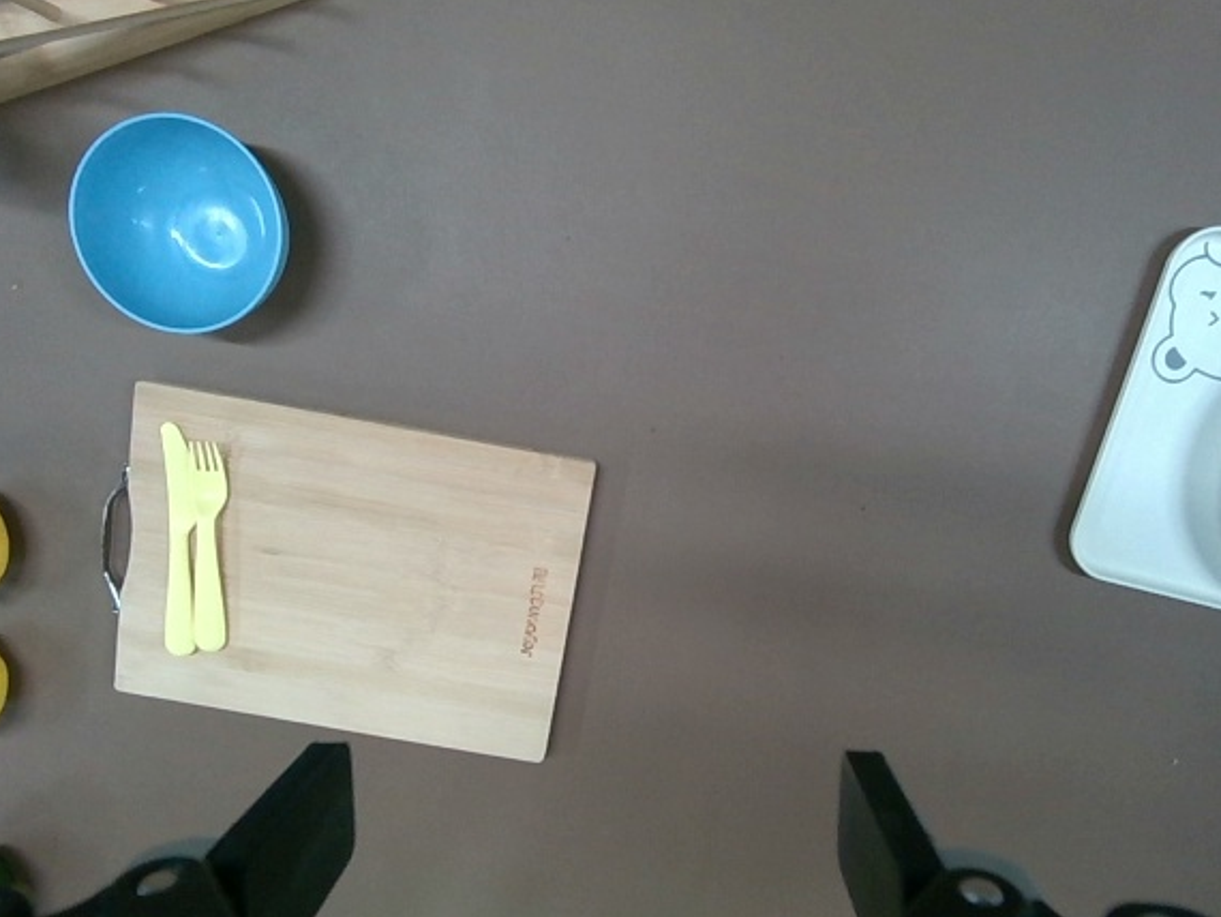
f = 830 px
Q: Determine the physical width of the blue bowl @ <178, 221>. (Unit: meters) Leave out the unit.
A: 0.132
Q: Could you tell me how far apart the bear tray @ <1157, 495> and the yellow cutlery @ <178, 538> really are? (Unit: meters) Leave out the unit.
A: 0.726
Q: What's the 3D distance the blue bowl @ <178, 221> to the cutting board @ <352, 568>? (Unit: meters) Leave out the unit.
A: 0.265
